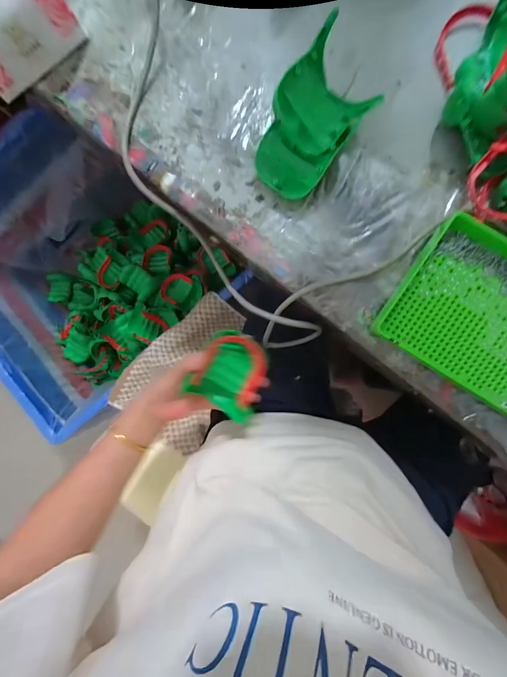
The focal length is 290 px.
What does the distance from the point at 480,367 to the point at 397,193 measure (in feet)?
0.73

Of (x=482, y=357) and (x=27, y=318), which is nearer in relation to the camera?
(x=482, y=357)

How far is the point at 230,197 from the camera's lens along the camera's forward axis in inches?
14.04

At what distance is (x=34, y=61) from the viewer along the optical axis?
0.34 metres

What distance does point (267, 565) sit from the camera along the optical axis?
0.639 feet

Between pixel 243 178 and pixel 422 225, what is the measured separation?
0.720 ft

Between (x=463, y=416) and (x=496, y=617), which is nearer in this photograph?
(x=463, y=416)

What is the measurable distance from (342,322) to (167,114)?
0.33m

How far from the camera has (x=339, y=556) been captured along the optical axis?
0.21 m

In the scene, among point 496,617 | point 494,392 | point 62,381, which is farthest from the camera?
point 496,617

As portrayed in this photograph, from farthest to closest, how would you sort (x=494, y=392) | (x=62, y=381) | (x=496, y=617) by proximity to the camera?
1. (x=496, y=617)
2. (x=62, y=381)
3. (x=494, y=392)

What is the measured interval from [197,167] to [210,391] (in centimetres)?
28.0

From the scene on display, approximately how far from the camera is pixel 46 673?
16.5 cm

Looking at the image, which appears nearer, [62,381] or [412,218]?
[412,218]

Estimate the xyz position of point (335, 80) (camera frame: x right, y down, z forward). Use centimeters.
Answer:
(9.8, -30.8, 35.2)

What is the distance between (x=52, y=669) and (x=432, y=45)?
2.110ft

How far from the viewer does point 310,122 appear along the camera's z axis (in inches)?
12.22

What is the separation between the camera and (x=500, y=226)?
1.133 feet

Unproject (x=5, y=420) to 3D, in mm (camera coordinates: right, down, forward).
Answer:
(-1226, 405, 1422)

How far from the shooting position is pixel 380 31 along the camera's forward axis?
1.120 feet

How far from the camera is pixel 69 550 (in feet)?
0.98

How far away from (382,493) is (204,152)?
17.57 inches

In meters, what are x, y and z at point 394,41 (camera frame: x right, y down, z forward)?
(0.163, -0.344, 0.341)
